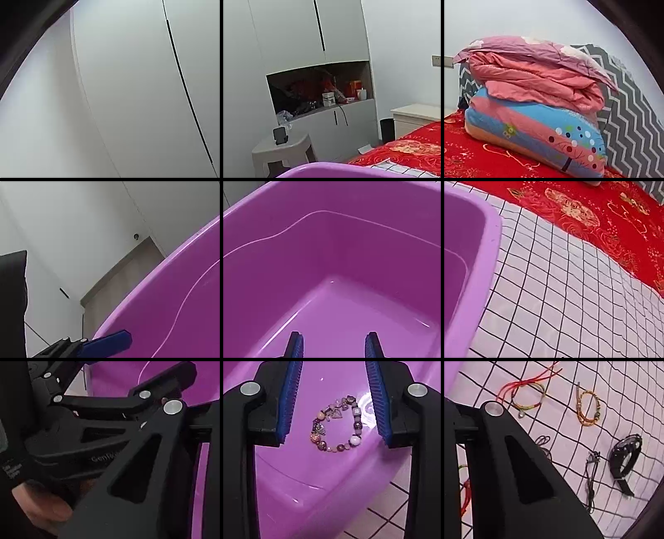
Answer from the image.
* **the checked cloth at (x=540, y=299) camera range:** 32.1 cm
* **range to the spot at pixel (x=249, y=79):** 107.6 cm
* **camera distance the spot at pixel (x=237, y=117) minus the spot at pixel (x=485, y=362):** 90.6 cm
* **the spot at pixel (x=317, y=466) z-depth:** 23.1 cm
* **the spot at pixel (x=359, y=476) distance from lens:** 8.5 cm
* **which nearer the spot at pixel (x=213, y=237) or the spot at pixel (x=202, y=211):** the spot at pixel (x=213, y=237)
